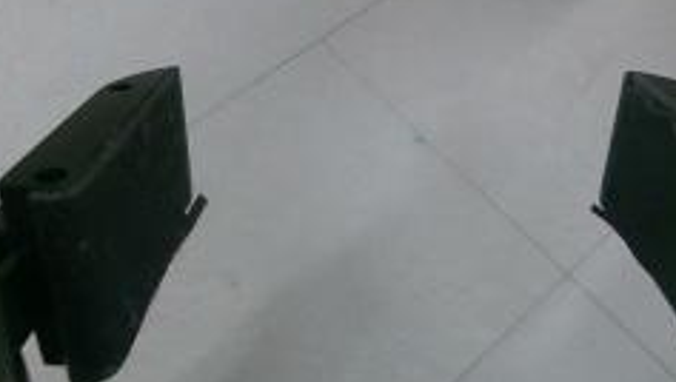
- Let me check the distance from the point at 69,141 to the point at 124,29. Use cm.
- ~10.9 centimetres
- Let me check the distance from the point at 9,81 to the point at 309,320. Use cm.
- ~10.8 centimetres
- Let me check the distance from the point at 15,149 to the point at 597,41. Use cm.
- ~16.3 centimetres
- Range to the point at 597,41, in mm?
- ~176 millimetres
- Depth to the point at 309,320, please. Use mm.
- ~142 millimetres
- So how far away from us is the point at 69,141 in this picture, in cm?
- ~8.3 centimetres
